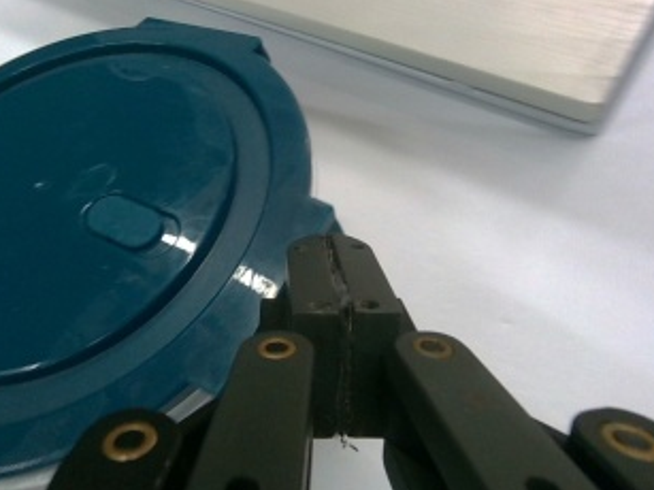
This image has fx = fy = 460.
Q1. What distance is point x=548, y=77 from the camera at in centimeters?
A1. about 20.1cm

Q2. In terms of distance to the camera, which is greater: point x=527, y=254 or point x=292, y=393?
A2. point x=527, y=254

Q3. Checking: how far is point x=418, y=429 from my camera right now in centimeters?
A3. about 6.3cm

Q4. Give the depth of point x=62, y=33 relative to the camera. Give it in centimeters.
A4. about 29.3cm

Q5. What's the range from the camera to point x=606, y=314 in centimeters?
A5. about 16.2cm

